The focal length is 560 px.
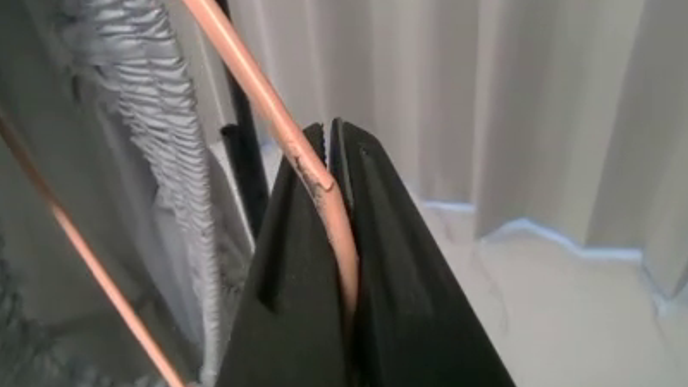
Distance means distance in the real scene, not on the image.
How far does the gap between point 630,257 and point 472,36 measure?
0.658 metres

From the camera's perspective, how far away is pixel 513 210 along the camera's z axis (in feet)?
4.767

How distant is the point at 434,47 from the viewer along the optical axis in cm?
125.2

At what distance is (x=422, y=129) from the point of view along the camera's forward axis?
1428mm

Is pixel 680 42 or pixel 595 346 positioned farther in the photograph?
pixel 595 346

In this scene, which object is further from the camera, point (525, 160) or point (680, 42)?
point (525, 160)

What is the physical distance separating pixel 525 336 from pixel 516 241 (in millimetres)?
266

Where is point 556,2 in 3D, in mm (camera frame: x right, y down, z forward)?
(397, -362, 1073)

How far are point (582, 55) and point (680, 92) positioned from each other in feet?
0.593

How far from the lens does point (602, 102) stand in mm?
1158

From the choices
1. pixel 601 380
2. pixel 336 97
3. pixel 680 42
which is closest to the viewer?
pixel 680 42

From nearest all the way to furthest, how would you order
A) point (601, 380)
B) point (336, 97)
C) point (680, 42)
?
point (680, 42) → point (601, 380) → point (336, 97)

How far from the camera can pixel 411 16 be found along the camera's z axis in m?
1.225

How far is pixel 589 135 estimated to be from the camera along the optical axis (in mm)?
1224

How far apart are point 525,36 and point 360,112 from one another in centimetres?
47.4

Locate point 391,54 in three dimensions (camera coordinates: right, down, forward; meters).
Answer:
(0.110, -0.335, 1.334)

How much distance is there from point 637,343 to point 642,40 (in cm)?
63.7

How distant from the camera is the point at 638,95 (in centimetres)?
111.7

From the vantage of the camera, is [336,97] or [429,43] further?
[336,97]

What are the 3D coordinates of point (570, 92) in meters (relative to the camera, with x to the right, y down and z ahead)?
(0.462, -0.212, 1.191)

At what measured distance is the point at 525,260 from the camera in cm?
143.1

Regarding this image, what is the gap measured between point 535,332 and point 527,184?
0.344m

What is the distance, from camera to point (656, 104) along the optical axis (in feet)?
3.674
